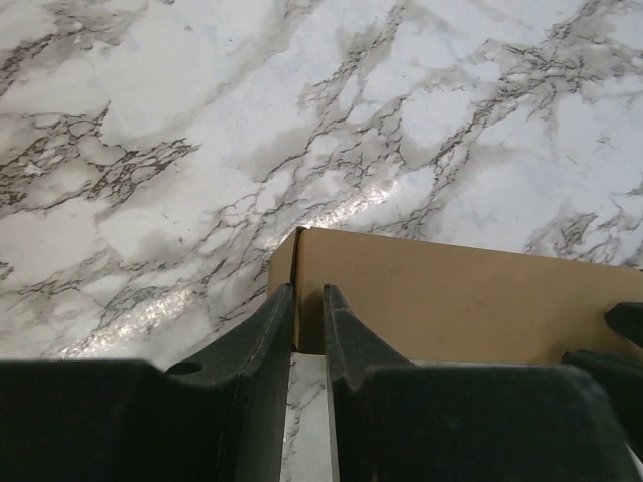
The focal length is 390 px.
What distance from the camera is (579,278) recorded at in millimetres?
188

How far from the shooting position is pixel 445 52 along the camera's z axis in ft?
0.991

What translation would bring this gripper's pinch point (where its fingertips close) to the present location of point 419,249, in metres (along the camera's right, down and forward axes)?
(0.047, -0.017, 0.018)

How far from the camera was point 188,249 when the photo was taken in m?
0.237

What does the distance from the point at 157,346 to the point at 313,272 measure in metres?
0.125

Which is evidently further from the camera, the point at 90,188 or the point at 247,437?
the point at 90,188

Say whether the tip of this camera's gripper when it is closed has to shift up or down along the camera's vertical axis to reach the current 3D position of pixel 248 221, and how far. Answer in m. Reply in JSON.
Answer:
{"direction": "up", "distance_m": 0.034}

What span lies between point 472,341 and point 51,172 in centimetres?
24.3

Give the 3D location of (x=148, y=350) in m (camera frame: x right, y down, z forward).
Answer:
(-0.101, 0.060, 0.223)

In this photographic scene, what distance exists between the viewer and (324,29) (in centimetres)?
28.0

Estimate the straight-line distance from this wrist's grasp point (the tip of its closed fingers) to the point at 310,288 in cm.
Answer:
0.5

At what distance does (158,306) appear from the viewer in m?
0.228

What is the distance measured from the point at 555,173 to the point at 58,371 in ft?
1.153

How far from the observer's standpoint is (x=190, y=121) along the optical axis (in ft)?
0.815

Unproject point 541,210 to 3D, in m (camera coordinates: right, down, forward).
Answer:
(0.167, -0.027, 0.301)

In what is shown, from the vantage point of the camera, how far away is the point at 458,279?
17.0 centimetres

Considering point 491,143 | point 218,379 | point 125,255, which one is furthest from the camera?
point 491,143

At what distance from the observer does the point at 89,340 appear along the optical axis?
217 mm

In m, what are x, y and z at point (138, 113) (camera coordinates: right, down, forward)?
(-0.115, -0.082, 0.241)

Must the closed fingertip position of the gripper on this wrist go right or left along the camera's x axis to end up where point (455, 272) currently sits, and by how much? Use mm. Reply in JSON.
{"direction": "right", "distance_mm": 63}

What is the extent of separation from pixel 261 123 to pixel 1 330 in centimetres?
18.9

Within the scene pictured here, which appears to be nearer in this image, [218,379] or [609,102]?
[218,379]

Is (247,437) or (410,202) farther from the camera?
(410,202)

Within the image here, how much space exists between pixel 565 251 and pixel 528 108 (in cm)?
11.7

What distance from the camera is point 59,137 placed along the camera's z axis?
0.229 m

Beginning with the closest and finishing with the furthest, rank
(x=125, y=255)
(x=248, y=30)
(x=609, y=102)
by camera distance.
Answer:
1. (x=125, y=255)
2. (x=248, y=30)
3. (x=609, y=102)

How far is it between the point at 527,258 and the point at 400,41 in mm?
198
